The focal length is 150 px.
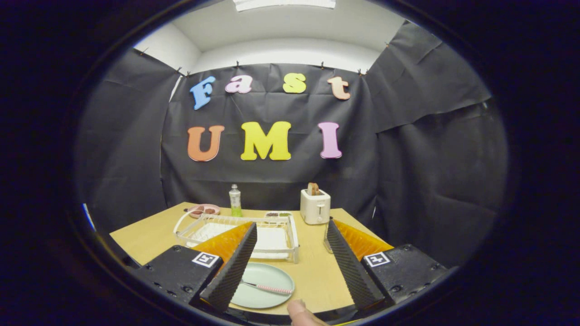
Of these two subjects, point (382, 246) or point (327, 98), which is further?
point (327, 98)

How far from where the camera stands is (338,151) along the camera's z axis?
3.363 feet

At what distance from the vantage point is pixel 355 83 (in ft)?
3.358

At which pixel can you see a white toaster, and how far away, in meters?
(315, 205), 0.665 meters

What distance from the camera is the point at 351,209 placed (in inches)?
41.17

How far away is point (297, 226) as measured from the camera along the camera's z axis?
664 millimetres

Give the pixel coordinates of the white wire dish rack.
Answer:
[271, 233]

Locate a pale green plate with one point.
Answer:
[268, 281]

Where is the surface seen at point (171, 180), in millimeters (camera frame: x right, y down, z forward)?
(-1003, 130, 860)

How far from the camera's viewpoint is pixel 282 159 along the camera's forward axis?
0.983 meters

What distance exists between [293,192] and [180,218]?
760mm

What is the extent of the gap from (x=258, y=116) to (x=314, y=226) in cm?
87.5

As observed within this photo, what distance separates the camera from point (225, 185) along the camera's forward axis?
93.3 centimetres

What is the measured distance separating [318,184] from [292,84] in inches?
35.78

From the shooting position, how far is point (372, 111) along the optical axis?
1027mm

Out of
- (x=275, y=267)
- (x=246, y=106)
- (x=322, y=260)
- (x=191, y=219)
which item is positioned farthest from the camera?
(x=246, y=106)

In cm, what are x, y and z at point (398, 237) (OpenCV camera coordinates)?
(70.4, 54.5, 66.8)

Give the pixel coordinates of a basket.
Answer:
(326, 235)

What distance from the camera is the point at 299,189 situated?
996 millimetres

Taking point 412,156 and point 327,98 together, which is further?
point 327,98

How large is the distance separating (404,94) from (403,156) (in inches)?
18.84

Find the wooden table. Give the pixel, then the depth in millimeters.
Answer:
(312, 267), 320 millimeters

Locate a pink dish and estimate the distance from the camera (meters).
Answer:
[204, 210], 0.711 meters
